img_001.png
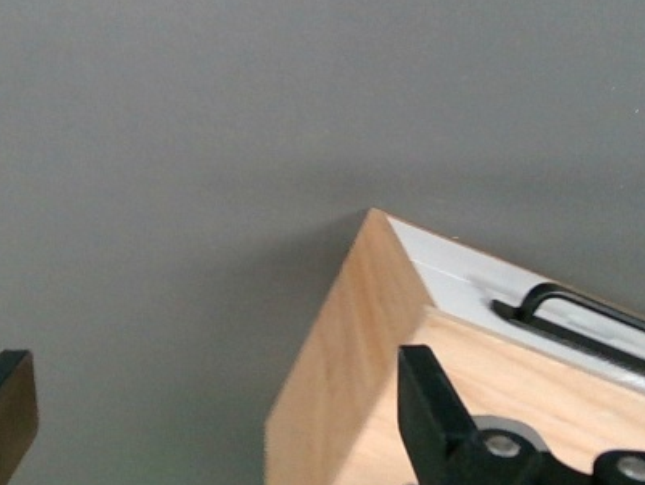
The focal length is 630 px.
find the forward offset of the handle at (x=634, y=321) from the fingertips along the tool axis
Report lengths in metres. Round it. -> 0.28
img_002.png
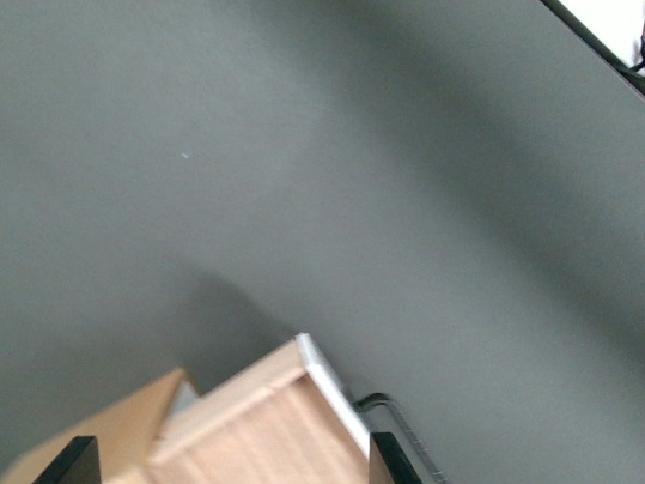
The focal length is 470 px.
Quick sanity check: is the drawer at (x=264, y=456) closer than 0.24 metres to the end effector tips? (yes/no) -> no
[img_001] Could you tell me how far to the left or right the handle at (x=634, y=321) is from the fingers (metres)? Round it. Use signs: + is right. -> 0.29
